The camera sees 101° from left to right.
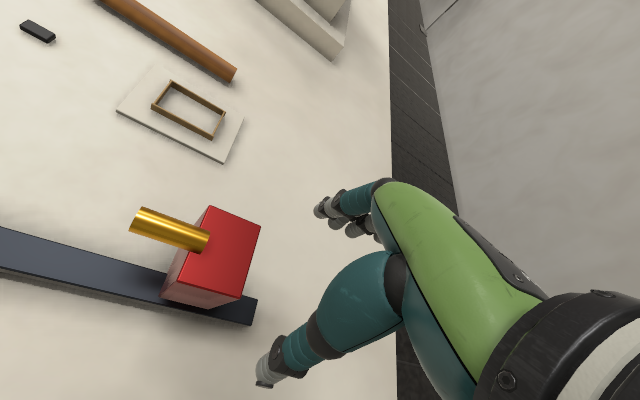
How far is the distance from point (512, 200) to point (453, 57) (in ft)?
8.619

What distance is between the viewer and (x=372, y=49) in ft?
3.369

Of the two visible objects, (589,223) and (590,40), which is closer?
(589,223)

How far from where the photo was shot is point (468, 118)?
318.4cm

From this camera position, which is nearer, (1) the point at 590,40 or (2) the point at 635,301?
(2) the point at 635,301

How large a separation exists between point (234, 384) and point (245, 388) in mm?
16

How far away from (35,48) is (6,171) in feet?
0.599

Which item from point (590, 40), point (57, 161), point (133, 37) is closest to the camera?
point (57, 161)

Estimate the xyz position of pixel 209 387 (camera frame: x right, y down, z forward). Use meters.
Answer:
(-0.132, 0.224, 0.318)

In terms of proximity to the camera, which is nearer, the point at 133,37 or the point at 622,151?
the point at 133,37

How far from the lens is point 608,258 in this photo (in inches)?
67.64

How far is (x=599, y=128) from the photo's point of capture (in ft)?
6.756

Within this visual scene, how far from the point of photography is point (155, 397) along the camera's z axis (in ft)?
0.942

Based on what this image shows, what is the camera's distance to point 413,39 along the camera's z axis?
4.275 m

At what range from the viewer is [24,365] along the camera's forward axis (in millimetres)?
244

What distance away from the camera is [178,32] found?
1.508 ft

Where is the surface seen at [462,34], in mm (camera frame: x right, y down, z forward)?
(2128, -2472, 3976)

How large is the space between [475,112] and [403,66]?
109.4 cm

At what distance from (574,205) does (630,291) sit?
2.112ft

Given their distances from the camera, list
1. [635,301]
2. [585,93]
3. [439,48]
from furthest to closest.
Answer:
[439,48] > [585,93] > [635,301]

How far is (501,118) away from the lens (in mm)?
2812

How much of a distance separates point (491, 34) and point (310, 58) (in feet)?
13.006

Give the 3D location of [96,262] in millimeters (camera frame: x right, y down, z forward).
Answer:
(-237, 66, 283)
